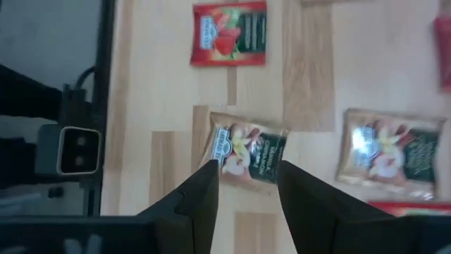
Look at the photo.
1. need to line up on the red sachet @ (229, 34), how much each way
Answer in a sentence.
The offset is 0.008 meters to the left and 0.064 meters up.
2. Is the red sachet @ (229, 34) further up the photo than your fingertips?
Yes.
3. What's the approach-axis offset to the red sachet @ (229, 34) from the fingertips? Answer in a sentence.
I'd say 0.150 meters.
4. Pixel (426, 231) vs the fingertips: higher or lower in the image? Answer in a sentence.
In the image, pixel (426, 231) appears lower than the fingertips.
